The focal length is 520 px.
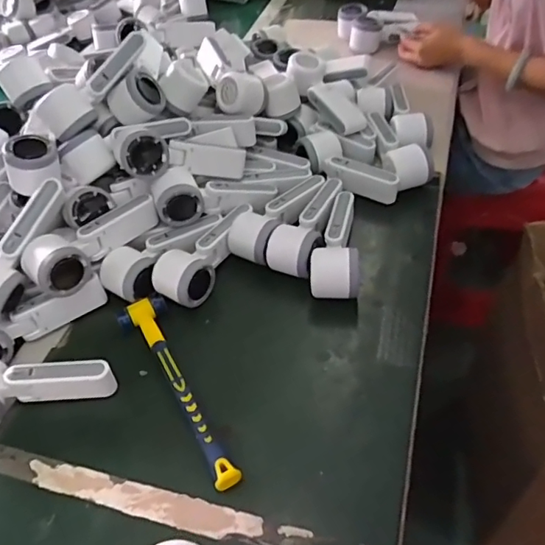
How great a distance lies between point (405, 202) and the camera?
71.1 centimetres

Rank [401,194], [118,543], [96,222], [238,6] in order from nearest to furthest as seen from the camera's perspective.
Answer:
[118,543] < [96,222] < [401,194] < [238,6]

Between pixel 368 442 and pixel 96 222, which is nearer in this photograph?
pixel 368 442

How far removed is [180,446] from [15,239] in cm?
28.6

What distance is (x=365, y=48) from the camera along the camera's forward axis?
100.4cm

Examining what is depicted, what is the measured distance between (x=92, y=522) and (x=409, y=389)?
12.59 inches

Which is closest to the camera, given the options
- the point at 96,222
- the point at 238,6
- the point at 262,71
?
the point at 96,222

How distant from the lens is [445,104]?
0.86m

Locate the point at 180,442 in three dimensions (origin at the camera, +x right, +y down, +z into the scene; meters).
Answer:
(-0.092, 0.170, 0.516)

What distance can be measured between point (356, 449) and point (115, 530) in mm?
226

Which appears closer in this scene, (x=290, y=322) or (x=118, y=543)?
(x=118, y=543)

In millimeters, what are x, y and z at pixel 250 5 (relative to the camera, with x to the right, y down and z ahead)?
(-55, -653, 1263)

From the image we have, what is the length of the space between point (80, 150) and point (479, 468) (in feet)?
3.72

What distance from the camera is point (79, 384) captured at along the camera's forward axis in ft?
1.73

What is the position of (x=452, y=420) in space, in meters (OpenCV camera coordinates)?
(0.447, 0.366, 1.281)

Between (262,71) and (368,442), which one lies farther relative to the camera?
(262,71)

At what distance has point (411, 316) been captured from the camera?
1.887 ft

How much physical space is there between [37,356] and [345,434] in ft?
1.16

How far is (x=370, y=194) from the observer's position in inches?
28.45

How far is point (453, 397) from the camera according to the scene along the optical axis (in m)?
1.28

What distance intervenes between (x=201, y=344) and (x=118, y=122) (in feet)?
1.02

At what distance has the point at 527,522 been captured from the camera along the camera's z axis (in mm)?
1167

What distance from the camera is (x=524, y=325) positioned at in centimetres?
79.6
